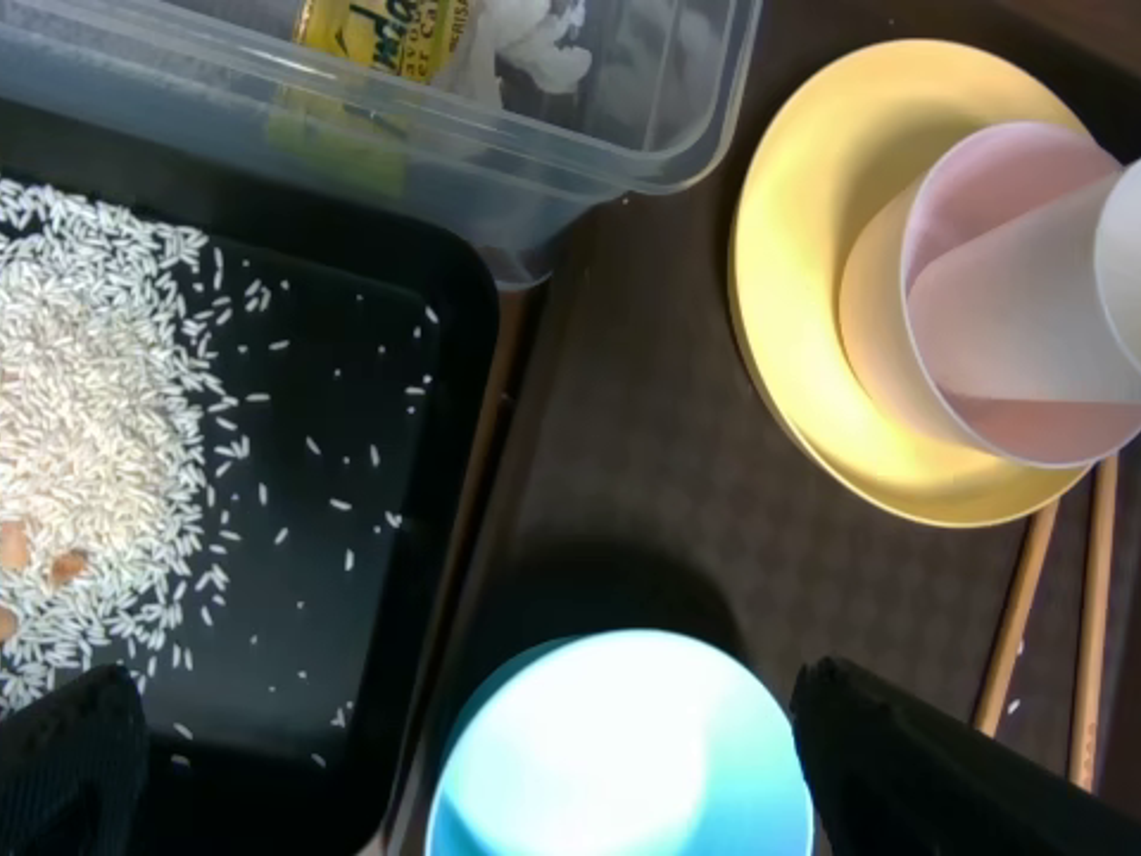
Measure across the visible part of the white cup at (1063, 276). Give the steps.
Actual span: about 6.3 cm
Endpoints: (1063, 198), (1063, 400)
Span in pixels = 400 - 198 = 202 px
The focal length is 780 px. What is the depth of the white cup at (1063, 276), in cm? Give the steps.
Depth = focal length * actual span / span in pixels = 780 * 6.3 / 202 = 24.3 cm
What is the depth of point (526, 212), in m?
0.232
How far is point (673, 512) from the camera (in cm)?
27.8
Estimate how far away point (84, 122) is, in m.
0.223
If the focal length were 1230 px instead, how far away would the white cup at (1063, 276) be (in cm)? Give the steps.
Depth = focal length * actual span / span in pixels = 1230 * 6.3 / 202 = 38.4 cm
